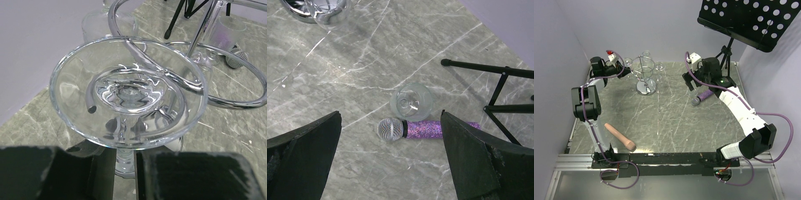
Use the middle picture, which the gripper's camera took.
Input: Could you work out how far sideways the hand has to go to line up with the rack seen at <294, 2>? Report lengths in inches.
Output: 8.5 inches to the left
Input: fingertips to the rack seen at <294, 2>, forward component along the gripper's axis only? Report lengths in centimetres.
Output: 30.1 centimetres
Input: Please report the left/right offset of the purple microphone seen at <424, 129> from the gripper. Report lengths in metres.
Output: 0.064 metres to the right
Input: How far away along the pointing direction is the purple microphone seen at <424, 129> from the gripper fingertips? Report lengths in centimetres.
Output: 9.9 centimetres
